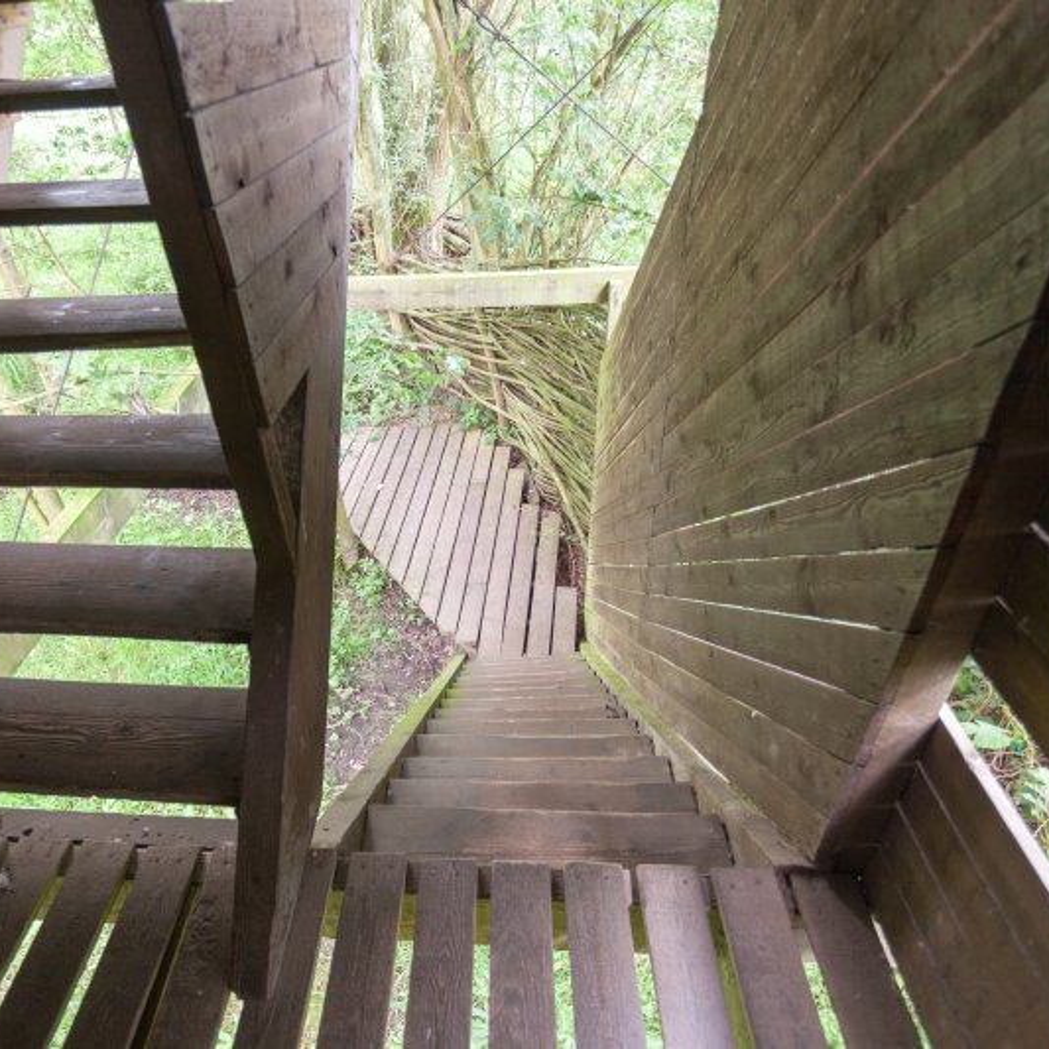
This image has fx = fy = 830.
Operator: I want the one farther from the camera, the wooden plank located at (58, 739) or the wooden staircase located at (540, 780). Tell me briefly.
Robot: I think the wooden staircase.
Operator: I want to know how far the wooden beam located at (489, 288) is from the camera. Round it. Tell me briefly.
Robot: 3.9 metres, roughly.
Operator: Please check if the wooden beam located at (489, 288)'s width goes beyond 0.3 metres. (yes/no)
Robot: No.
